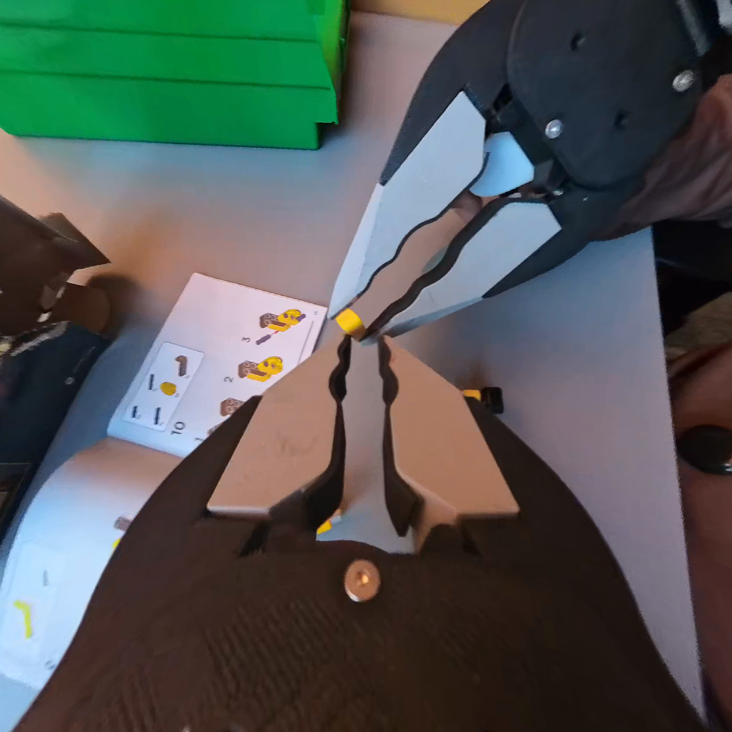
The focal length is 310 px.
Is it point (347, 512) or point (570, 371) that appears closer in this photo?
point (347, 512)

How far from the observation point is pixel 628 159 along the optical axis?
11.5 cm

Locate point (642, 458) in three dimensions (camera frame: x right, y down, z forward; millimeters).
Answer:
(173, 58, 192)

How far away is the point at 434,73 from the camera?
10.8cm

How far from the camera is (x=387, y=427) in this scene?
3.36 inches

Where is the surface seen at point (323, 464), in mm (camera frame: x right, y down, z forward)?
(-10, 23, 73)

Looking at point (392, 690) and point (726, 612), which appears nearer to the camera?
point (392, 690)

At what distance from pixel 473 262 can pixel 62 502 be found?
0.755ft

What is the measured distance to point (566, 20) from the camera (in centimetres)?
9.9

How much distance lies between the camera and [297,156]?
26.3 cm

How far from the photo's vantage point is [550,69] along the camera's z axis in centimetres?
10.4

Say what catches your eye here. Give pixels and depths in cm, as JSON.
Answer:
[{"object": "open instruction booklet", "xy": [222, 356], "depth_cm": 20.4}, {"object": "green box", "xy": [166, 67], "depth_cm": 20.6}]

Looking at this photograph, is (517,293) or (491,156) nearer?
(491,156)

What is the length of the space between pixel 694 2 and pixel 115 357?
0.31 metres

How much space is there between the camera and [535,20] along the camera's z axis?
0.325 feet

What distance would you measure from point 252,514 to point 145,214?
0.28 meters

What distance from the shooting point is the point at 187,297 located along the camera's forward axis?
0.710 ft

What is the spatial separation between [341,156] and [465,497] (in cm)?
29.0
